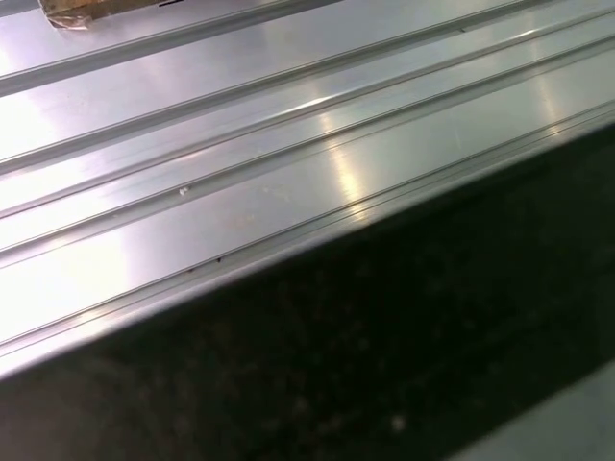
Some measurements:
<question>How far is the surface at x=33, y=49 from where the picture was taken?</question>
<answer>17.8 centimeters</answer>
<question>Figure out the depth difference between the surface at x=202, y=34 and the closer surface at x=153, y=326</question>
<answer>3.0 centimeters</answer>
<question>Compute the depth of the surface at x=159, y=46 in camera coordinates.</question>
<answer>18.9 centimeters</answer>
